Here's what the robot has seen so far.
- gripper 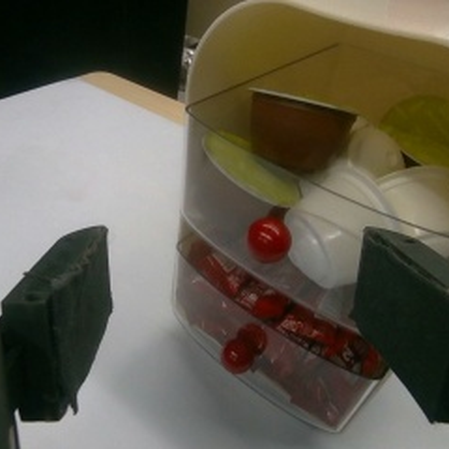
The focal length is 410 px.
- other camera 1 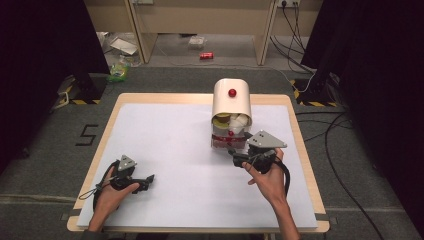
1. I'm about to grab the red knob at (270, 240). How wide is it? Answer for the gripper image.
1.6 cm
